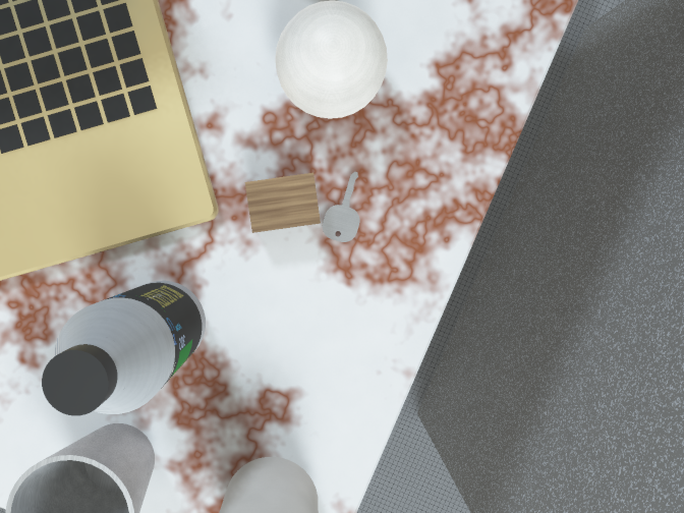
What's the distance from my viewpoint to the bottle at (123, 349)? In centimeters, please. 29.3
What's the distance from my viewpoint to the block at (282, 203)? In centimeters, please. 39.8
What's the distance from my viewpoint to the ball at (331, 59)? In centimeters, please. 35.5
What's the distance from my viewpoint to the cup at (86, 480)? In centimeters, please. 42.4
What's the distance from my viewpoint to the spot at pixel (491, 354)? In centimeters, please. 103.3
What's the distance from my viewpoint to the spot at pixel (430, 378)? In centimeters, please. 129.8
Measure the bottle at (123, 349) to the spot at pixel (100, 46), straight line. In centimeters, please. 22.5
